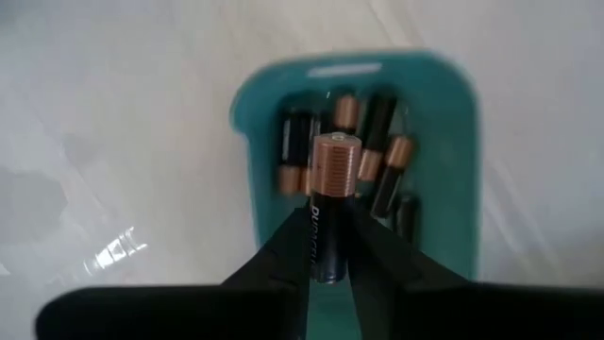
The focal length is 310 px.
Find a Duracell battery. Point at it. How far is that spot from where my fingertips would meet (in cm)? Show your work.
Where the fingertips would meet: pixel (331, 222), depth: about 10.9 cm
Duracell battery: pixel (336, 147), depth: about 8.7 cm
Forward = object depth - fingertip depth = 8.7 - 10.9 = -2.2 cm
Right of the fingertips: about -0.1 cm
Down from the fingertips: about -2.5 cm
Distance = sqrt(forward^2 + right^2 + down^2) = sqrt((-2.2)^2 + (-0.1)^2 + (-2.5)^2) = 3.3 cm
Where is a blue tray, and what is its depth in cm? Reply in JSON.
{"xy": [427, 80], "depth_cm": 14.0}
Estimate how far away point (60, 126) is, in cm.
20.0
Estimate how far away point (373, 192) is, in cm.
18.4
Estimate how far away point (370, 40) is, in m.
0.176
